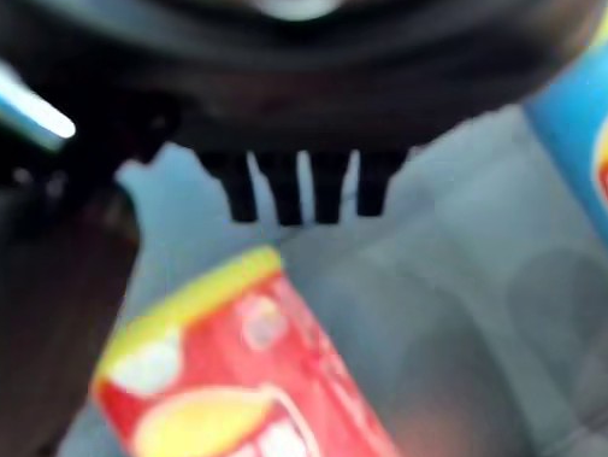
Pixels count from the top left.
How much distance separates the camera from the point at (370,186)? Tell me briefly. Looks like 0.104 m.
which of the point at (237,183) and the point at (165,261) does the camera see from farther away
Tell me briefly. Farther: the point at (165,261)
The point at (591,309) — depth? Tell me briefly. The camera is 0.232 m from the point at (591,309).
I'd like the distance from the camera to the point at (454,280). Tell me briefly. It's about 0.242 m away.
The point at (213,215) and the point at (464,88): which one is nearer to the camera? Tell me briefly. The closer one is the point at (464,88).
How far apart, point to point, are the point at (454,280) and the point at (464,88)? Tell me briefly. They're about 0.204 m apart.
